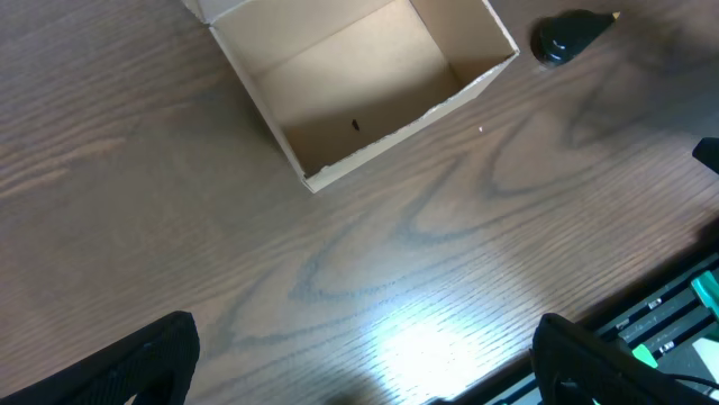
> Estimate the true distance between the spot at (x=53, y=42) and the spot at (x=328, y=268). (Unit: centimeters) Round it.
Approx. 36 cm
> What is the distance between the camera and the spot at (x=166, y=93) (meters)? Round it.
Approx. 0.36 m
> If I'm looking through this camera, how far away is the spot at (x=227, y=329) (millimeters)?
Approx. 348 mm
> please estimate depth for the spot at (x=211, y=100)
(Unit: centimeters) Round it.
Approx. 36 cm
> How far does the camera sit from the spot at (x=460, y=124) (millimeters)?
Approx. 370 mm
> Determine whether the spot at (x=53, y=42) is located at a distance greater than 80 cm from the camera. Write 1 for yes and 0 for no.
0
